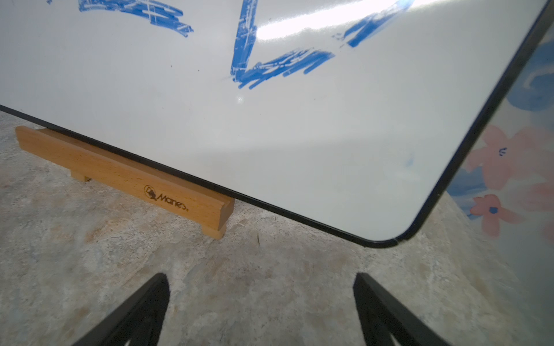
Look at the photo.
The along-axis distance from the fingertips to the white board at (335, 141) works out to 5.1 cm.
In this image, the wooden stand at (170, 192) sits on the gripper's left.
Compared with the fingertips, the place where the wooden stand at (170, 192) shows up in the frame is higher.
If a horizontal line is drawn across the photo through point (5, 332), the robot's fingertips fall above it.
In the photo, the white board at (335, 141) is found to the right of the gripper.
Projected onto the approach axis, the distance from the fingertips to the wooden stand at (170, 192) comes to 5.4 cm.
